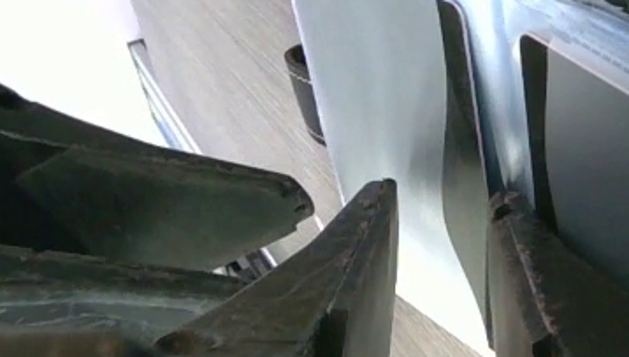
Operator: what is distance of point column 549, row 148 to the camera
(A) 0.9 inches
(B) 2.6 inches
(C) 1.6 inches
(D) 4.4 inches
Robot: D
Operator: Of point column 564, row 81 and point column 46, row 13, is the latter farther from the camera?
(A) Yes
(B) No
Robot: A
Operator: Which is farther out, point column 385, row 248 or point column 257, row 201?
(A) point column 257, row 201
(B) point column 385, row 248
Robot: A
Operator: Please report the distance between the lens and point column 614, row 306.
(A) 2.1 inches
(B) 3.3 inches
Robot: B
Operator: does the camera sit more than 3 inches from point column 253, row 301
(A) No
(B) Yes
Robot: B
